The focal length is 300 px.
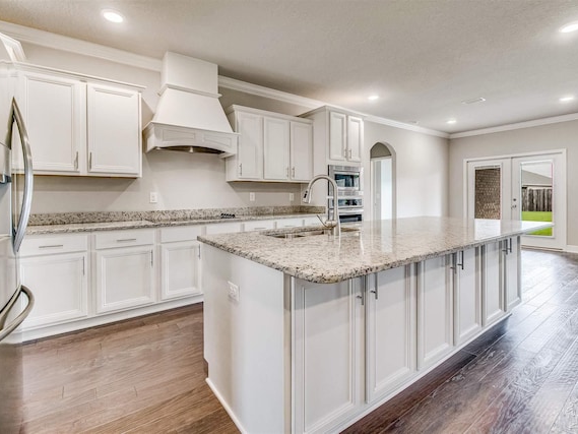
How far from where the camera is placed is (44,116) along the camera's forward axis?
2.73 meters

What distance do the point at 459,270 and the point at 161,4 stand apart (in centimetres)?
304

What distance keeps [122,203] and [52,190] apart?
60 centimetres

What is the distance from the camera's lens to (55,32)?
2.93 m

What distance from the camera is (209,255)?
1825 mm

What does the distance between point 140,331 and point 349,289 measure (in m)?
2.11

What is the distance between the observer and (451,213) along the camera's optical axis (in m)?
7.49

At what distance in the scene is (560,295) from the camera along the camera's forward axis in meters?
3.26

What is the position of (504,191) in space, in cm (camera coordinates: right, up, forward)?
(471, 56, 649)

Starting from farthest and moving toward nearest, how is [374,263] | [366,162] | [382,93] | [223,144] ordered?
1. [366,162]
2. [382,93]
3. [223,144]
4. [374,263]

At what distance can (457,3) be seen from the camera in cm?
242

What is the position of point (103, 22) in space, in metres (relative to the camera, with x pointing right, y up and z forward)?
(-1.65, 1.72, 2.76)

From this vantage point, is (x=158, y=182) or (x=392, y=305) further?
(x=158, y=182)

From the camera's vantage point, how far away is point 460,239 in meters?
1.76

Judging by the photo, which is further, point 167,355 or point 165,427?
point 167,355

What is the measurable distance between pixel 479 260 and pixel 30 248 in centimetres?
345

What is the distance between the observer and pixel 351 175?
15.1ft

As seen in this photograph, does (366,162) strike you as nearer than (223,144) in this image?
No

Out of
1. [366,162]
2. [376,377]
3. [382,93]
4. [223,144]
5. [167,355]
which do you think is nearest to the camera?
[376,377]

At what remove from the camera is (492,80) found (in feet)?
13.2

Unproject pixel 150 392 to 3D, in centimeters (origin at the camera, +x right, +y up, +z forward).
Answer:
(-81, -103, 182)

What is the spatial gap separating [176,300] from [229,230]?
0.91m

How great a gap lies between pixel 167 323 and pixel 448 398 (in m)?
2.30
